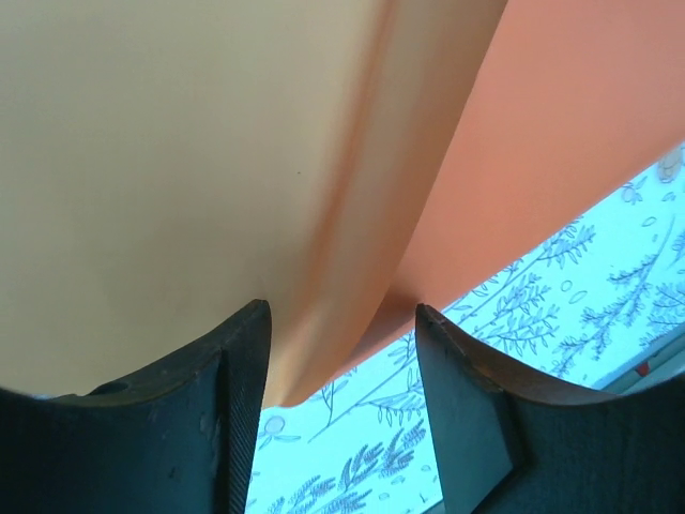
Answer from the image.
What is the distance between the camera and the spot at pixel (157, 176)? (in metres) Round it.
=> 0.14 m
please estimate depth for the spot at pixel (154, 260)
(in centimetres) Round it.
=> 15 cm
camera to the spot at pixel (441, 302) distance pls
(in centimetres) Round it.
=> 18 cm
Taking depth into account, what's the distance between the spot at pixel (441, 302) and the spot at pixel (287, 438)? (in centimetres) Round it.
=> 9 cm
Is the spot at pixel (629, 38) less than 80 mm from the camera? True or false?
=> false
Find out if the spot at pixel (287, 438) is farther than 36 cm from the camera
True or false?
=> false
